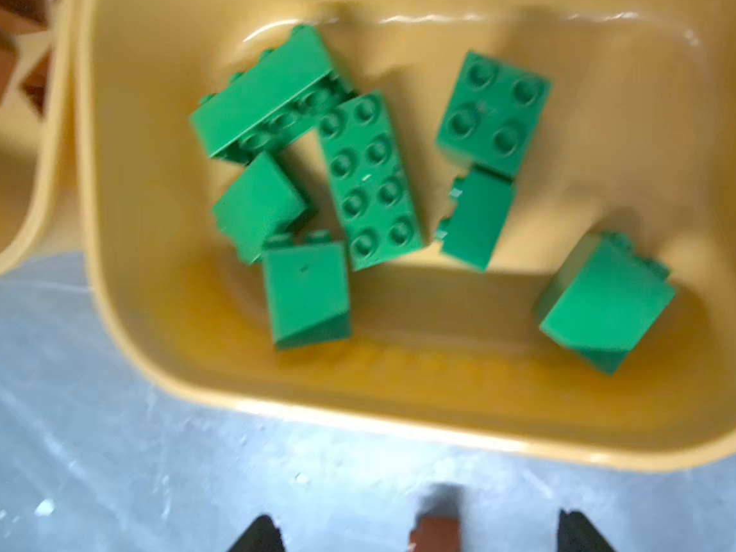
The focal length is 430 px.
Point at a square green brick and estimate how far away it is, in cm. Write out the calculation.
Pixel: (498, 99)
Opposite edges: (449, 102), (533, 133)
Size in the image = √((533 - 449)² + (133 - 102)²) = 90 px
Physical size ≈ 3.0 cm
Distance = focal length × physical size / size in the image = 430 × 3.0 / 90 = 14.3 cm
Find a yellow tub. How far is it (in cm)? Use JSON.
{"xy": [708, 34], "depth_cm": 16.1}
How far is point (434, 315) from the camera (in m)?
0.20
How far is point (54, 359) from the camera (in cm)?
25.1
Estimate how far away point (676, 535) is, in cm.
19.7
